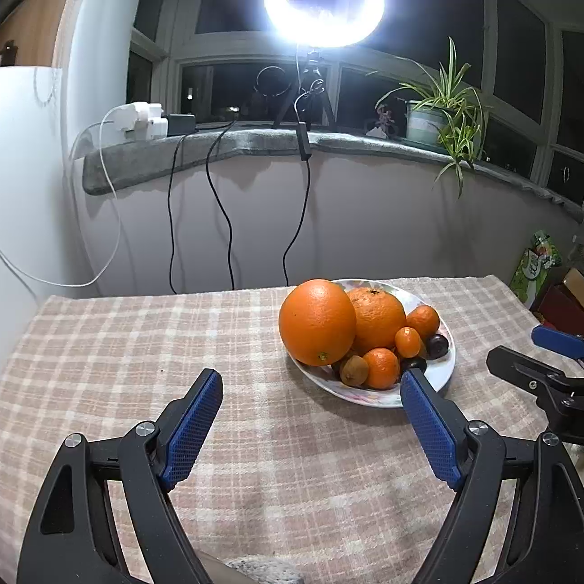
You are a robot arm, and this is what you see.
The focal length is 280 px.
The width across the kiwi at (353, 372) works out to 1.0 inches.
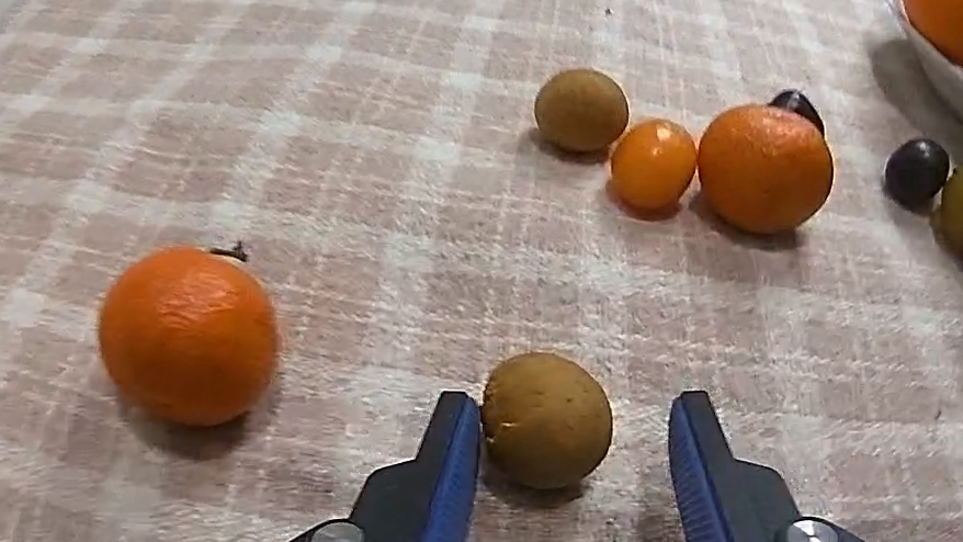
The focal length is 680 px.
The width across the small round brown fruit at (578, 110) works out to 1.1 inches.
